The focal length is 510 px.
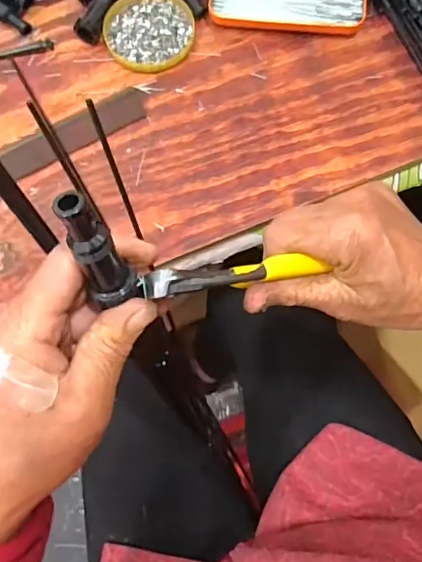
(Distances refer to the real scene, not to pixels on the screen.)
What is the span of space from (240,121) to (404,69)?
6.38 inches

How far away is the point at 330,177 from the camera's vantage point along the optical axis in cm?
43.2

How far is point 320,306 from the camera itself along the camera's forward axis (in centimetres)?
29.0

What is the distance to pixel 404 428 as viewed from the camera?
57.3cm

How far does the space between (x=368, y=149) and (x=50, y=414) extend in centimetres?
34.2

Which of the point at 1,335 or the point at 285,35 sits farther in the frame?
the point at 285,35

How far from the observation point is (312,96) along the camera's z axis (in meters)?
0.450

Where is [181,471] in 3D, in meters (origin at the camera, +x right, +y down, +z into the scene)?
(-0.030, 0.196, 0.546)

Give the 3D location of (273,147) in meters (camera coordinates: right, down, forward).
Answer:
(0.056, -0.118, 0.443)

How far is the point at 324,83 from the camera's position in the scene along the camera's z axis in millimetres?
455

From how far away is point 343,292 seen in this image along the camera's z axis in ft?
0.928

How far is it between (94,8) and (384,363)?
598mm

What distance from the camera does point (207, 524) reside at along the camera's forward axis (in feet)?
1.767

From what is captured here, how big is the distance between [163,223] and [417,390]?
0.496 metres

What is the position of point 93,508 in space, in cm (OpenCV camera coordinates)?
(-12.4, 23.9, 56.4)

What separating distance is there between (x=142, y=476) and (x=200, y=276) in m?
0.357

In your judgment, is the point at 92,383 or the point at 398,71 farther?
the point at 398,71

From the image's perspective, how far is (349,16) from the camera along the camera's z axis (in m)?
0.453

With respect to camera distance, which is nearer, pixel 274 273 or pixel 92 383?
pixel 92 383

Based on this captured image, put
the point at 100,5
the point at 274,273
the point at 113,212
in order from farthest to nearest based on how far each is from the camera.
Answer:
the point at 100,5, the point at 113,212, the point at 274,273

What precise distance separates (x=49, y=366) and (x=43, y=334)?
15 mm

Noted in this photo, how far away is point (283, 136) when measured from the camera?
444 mm

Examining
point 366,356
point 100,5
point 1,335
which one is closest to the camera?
point 1,335
